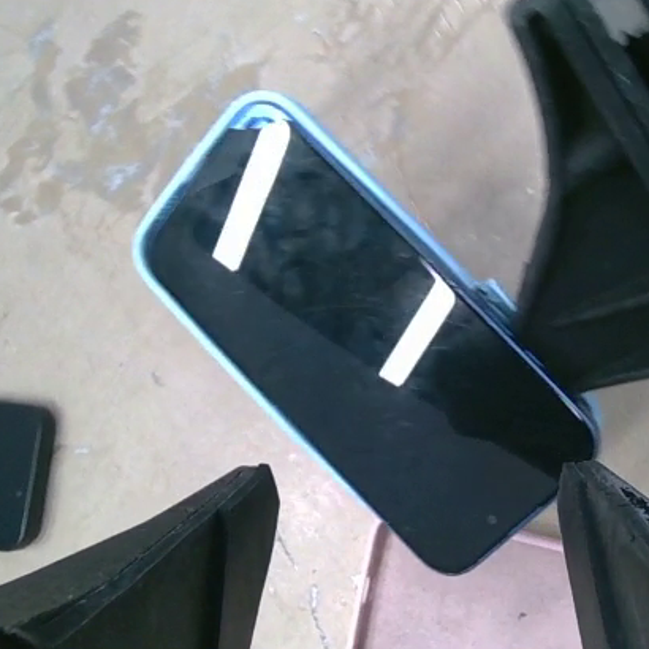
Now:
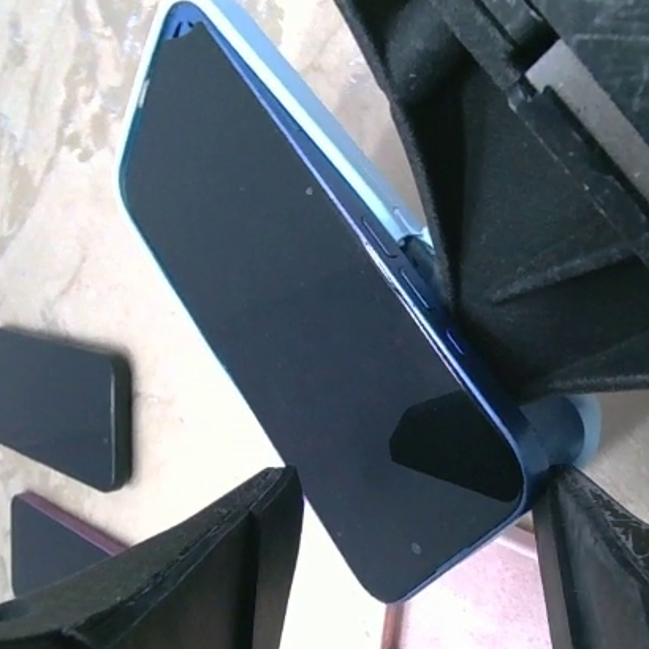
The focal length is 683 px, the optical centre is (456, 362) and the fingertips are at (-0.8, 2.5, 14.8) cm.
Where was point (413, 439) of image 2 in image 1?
[482, 422]
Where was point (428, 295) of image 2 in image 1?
[502, 319]
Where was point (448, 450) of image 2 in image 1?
[516, 431]
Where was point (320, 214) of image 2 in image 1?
[407, 269]
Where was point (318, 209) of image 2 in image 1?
[408, 267]
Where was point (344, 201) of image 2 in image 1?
[433, 262]
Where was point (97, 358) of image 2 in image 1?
[17, 409]
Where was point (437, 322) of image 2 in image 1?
[511, 335]
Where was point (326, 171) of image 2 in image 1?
[417, 242]
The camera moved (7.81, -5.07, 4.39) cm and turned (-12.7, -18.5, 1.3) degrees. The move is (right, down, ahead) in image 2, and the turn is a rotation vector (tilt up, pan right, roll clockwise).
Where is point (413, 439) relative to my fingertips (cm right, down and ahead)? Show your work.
Match in image 1: (482, 422)
Lens distortion: small
Corrected for the turn = (482, 422) rotated by (12.7, 18.5, -1.3) degrees = (715, 264)
Shift in x = 715 − 413 = 302 px
Pixels from centre = 715 − 456 = 259 px
Depth = (focal length × move right − pixels from centre × move ahead) ÷ shift = (683 × 7.81 − 259 × 4.39) ÷ 302 = (5334.23 − 1137.01) ÷ 302 = 4197.22 ÷ 302 = 13.9 cm
Right of the camera = (x − centre x) × depth ÷ focal length = (413 − 456) × 13.9 ÷ 683 = -0.9 cm
Down from the camera = (y − centre y) × depth ÷ focal length = (439 − 362) × 13.9 ÷ 683 = 1.6 cm
From the fingertips = (right, down, depth) − fingertips = (-0.9, 1.6, 13.9) − (-0.8, 2.5, 14.8) = (-0.1, -0.9, -0.9) cm
Between the fingers? maybe
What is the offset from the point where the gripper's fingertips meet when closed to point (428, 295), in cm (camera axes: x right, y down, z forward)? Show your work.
Match in image 1: (502, 319)
Lens distortion: small
Corrected for the turn = (502, 319) rotated by (12.7, 18.5, -1.3) degrees = (742, 147)
Shift in x = 742 − 428 = 314 px
Pixels from centre = 742 − 456 = 286 px
Depth = (focal length × move right − pixels from centre × move ahead) ÷ shift = (683 × 7.81 − 286 × 4.39) ÷ 314 = (5334.23 − 1255.54) ÷ 314 = 4078.69 ÷ 314 = 13.0 cm
Right of the camera = (x − centre x) × depth ÷ focal length = (428 − 456) × 13.0 ÷ 683 = -0.5 cm
Down from the camera = (y − centre y) × depth ÷ focal length = (295 − 362) × 13.0 ÷ 683 = -1.3 cm
From the fingertips = (right, down, depth) − fingertips = (-0.5, -1.3, 13.0) − (-0.8, 2.5, 14.8) = (0.3, -3.8, -1.8) cm
Between the fingers? no
